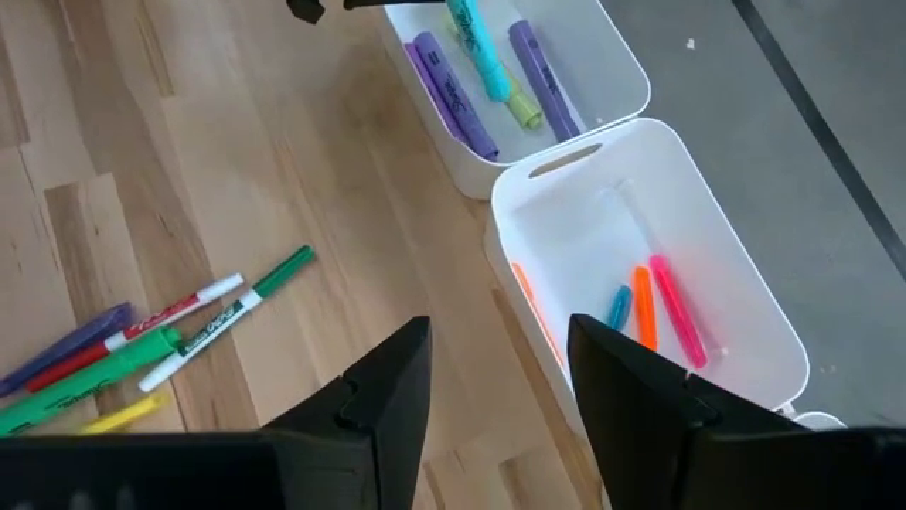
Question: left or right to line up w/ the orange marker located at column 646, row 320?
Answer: right

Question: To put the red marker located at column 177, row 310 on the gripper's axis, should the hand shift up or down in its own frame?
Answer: down

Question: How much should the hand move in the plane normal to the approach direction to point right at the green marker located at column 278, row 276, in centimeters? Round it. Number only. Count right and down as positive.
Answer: [-14, 7]

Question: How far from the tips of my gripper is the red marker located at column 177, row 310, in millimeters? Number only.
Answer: 278

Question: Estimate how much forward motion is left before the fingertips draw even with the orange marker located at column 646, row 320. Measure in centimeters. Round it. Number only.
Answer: 21

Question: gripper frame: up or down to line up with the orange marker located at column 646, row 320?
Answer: down

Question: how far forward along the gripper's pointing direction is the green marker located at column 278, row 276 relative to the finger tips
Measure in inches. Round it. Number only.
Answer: 8

